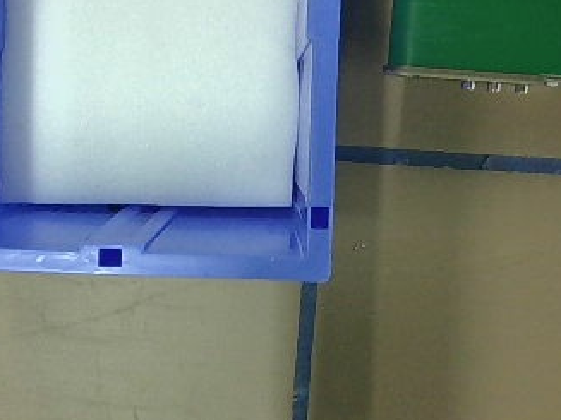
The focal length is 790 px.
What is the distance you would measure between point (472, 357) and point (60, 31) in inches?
12.60

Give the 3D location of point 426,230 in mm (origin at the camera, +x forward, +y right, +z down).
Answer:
(497, 91, 13)

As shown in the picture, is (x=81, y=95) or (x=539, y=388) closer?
(x=81, y=95)

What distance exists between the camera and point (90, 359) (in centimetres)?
50.7

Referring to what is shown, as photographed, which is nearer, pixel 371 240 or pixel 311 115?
pixel 311 115

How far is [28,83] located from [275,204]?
15.8 centimetres

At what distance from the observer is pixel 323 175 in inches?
13.92

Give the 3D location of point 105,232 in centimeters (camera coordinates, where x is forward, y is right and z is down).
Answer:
(39.8, -8.8, 1.1)

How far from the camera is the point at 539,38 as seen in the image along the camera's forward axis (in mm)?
412

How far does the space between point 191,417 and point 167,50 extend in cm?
23.3

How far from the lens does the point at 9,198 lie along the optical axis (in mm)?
454

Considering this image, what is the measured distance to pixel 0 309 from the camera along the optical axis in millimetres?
503

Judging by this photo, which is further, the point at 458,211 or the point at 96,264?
the point at 458,211

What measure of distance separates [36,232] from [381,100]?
0.219 metres

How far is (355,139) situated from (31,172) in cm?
19.4

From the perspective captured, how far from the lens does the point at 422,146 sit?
1.609 ft

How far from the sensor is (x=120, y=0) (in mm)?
446

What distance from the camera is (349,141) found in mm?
490

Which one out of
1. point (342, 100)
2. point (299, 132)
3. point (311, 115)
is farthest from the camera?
point (342, 100)

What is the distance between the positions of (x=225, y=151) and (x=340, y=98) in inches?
3.26

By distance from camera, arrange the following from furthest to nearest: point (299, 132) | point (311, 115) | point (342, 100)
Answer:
1. point (342, 100)
2. point (299, 132)
3. point (311, 115)

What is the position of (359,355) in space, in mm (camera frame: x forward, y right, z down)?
(507, 50, 92)

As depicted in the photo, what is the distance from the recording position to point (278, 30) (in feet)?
1.475
